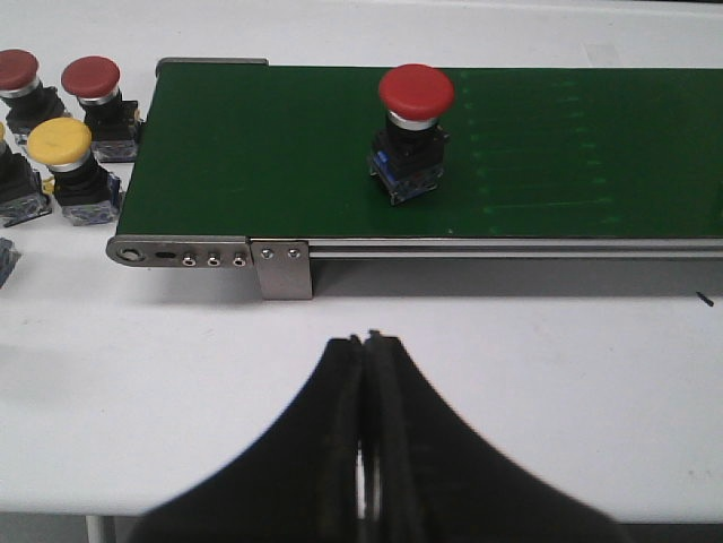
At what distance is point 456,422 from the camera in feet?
0.271

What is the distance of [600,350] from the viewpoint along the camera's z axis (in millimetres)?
361

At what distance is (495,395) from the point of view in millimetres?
342

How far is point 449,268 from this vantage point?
1.287 ft

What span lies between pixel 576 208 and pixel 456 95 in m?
0.117

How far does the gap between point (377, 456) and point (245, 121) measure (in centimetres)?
31.0

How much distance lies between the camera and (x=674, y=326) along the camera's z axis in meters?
0.372

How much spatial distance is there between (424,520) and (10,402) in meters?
0.350

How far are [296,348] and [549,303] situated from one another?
17.4 centimetres

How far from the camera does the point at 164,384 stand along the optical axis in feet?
1.118

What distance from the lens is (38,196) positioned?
39.0cm

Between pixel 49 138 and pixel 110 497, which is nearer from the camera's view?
pixel 110 497

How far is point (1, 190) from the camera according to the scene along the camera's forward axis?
14.71 inches

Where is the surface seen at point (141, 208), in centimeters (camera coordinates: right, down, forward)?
(-12.9, -2.2, 32.5)

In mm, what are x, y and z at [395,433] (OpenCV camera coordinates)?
(5, 27, 80)

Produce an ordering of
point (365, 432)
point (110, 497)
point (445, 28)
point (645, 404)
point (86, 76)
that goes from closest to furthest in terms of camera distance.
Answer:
point (365, 432) < point (110, 497) < point (645, 404) < point (86, 76) < point (445, 28)

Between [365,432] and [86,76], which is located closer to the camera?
[365,432]

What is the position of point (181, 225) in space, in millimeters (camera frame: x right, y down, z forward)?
(-104, -12, 319)

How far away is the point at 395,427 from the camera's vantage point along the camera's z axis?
8.1 cm

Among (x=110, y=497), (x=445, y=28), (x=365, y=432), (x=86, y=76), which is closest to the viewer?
(x=365, y=432)

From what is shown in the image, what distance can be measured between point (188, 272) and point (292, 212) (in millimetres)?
104

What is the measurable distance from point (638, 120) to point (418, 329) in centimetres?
20.7

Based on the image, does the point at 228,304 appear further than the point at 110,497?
Yes
